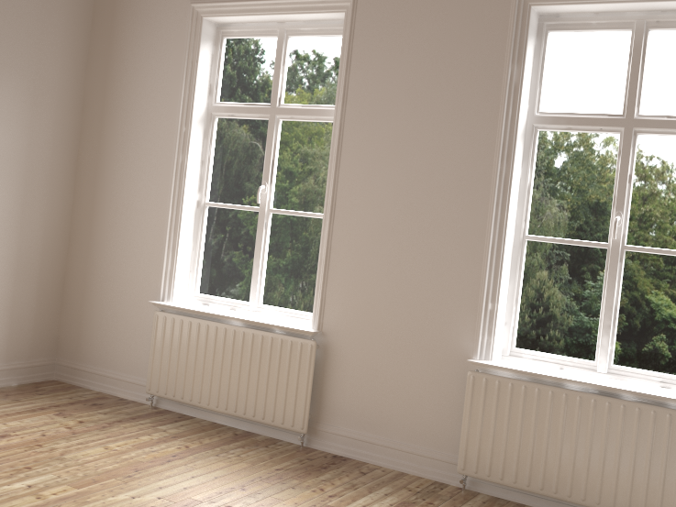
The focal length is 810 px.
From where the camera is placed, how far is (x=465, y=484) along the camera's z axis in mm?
4182

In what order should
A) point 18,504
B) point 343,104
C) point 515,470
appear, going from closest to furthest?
point 18,504 < point 515,470 < point 343,104

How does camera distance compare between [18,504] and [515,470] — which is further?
[515,470]

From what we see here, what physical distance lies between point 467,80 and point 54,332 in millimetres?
3351

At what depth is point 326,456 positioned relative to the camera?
455 centimetres

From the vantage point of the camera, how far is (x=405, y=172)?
14.6 feet

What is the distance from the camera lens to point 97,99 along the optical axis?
562cm

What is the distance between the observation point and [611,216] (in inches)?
160

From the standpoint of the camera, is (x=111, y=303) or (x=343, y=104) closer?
(x=343, y=104)

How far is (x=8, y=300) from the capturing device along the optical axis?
211 inches

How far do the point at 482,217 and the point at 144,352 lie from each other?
2459 mm

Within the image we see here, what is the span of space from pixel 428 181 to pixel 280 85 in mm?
1296

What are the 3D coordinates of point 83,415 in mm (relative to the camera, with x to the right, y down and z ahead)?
(-1499, 957, 4877)

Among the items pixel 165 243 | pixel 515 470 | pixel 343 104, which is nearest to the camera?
pixel 515 470

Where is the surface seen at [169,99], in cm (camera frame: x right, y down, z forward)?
(-110, -100, 530)

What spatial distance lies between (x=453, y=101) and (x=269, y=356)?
5.90 feet

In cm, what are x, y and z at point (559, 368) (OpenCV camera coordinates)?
(114, 59, 417)

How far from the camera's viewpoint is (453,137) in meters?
4.31

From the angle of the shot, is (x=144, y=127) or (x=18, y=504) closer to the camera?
(x=18, y=504)

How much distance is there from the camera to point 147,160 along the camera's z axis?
5381 millimetres

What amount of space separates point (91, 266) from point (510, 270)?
9.55 feet

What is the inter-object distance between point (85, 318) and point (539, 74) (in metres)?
3.40

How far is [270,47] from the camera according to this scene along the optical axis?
16.9 feet
